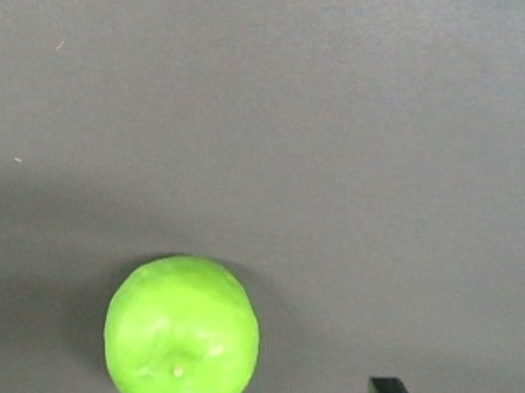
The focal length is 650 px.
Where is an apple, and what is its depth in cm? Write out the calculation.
Position in the image: (182, 325)
Endpoints: (105, 338), (259, 338)
Size in the image = 259 - 105 = 154 px
Actual size ~ 7.3 cm
Distance from the camera = focal length * actual size / size in the image = 650 * 7.3 / 154 = 30.8 cm
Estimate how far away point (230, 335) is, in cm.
29.4
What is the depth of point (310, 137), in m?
0.339
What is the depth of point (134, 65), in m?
0.334
